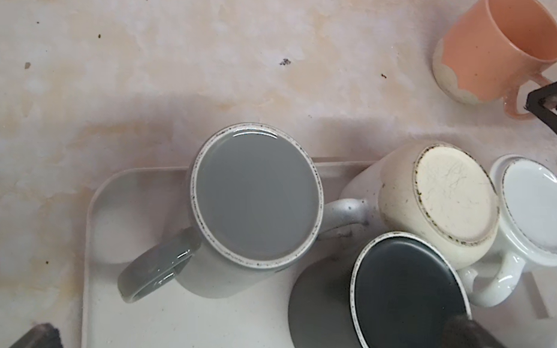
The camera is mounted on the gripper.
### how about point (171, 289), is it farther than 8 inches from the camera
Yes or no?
Yes

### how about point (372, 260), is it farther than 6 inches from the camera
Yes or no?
Yes

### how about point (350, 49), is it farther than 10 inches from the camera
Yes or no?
Yes

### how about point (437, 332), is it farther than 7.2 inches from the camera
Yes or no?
Yes

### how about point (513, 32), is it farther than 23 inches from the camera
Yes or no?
No

